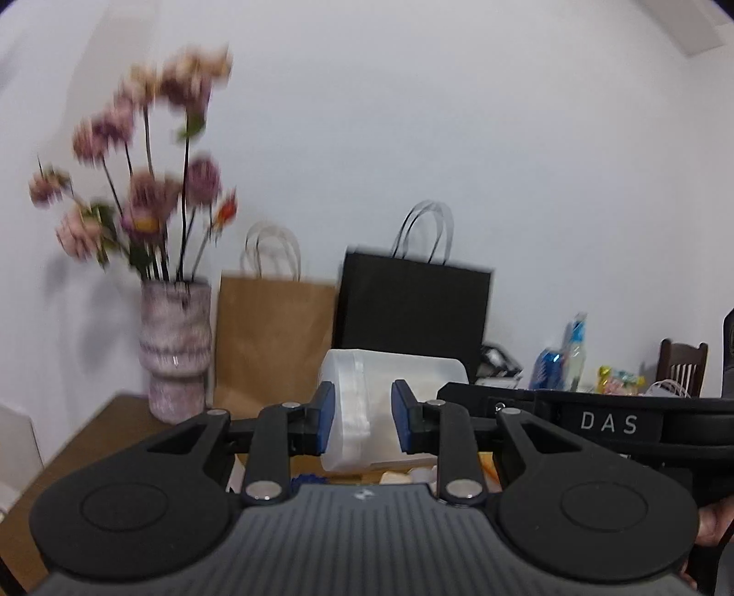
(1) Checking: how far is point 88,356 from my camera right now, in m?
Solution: About 0.545 m.
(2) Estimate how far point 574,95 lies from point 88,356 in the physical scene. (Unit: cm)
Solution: Approximately 135.7 cm.
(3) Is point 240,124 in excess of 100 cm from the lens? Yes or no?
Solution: no
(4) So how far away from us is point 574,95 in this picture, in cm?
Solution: The depth is 68.0 cm.
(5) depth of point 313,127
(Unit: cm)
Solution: 57.8 cm or so.
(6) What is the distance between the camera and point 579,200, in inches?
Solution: About 28.4 in.
